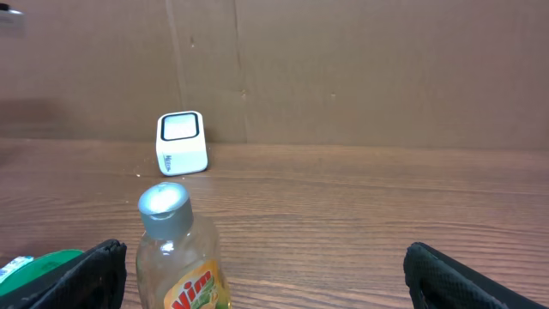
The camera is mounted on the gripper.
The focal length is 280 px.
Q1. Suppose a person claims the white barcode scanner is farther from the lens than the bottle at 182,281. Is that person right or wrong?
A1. right

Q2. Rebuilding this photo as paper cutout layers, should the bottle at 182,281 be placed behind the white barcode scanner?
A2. no

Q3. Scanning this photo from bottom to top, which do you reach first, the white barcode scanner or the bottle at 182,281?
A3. the bottle

